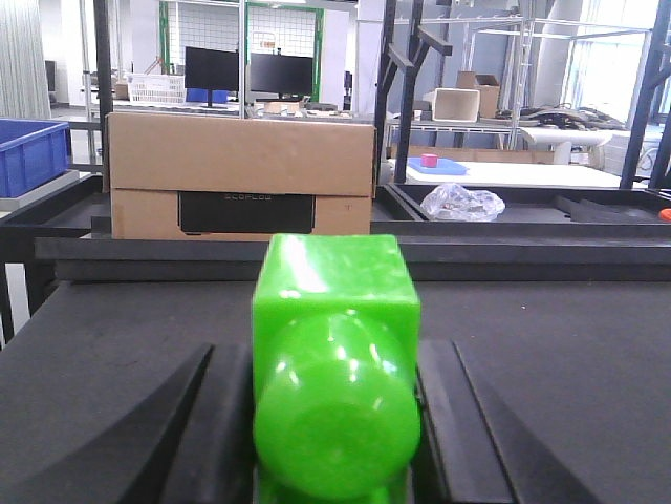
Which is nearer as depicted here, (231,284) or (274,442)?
(274,442)

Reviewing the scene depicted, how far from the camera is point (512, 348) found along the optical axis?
2.432 feet

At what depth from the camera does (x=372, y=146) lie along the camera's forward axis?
0.904m

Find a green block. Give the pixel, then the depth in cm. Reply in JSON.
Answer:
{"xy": [336, 299], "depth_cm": 9.4}

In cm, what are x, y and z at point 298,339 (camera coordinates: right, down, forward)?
(-0.4, 2.0, 9.0)

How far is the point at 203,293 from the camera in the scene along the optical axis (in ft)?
2.813

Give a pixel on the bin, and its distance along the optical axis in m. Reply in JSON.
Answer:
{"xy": [30, 156], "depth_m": 1.430}

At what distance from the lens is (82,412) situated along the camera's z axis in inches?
22.13

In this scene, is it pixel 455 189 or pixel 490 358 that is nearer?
pixel 490 358

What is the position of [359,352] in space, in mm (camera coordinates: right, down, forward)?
(6, 21, 86)

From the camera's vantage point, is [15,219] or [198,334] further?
[15,219]

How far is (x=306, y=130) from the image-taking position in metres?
0.883

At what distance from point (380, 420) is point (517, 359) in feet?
2.292

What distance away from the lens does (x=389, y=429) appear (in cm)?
8.3

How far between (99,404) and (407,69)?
125.5 centimetres

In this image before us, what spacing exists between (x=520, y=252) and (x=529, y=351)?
0.262m

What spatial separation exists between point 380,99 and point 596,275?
1.001 meters

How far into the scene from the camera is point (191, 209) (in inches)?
34.69

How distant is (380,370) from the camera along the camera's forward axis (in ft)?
0.279
